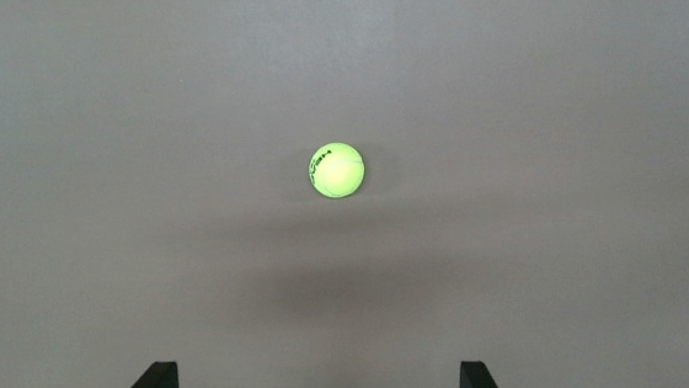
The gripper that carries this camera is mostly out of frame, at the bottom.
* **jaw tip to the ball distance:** 15.6 inches
